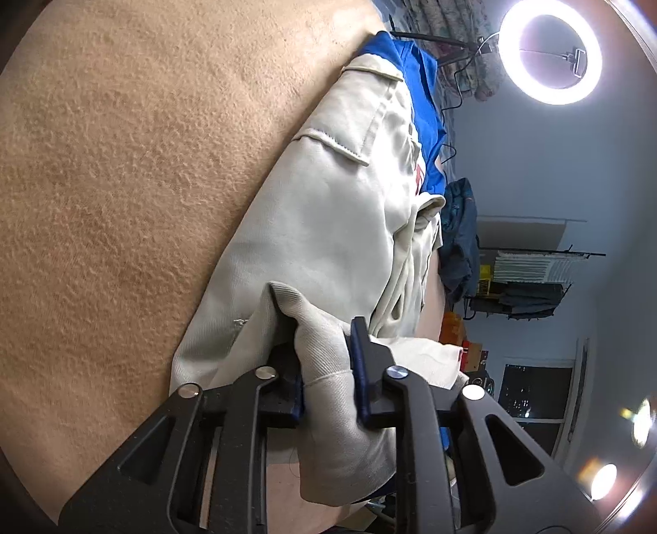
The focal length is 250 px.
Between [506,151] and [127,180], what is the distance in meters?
2.154

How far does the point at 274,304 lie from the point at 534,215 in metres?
2.671

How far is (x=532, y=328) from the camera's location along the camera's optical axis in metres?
2.657

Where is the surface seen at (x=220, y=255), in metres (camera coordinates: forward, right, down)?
(0.106, -0.049, -0.002)

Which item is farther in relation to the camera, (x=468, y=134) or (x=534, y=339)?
(x=534, y=339)

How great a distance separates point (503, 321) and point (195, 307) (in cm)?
391.2

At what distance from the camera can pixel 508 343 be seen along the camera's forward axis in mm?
2827

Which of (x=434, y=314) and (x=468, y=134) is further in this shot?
(x=468, y=134)

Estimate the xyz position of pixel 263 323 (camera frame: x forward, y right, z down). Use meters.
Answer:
(0.089, -0.024, 0.024)

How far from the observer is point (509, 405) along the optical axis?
8.507 ft

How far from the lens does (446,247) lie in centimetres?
52.7

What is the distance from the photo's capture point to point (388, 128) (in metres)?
0.181

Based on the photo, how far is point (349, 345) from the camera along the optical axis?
0.311 feet

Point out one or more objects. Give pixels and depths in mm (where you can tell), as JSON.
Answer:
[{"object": "lit ring light", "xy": [550, 57]}, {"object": "black wire rack", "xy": [529, 283]}, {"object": "pale blue-grey wall", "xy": [534, 164], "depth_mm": 1387}, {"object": "dark blue garment", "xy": [461, 229], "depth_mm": 506}, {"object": "dark window", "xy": [534, 394]}, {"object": "patterned curtain", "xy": [451, 20]}]

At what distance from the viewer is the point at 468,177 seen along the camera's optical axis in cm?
186.2

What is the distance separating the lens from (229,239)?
11.0 centimetres

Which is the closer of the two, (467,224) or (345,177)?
(345,177)

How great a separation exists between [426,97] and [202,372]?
531 mm
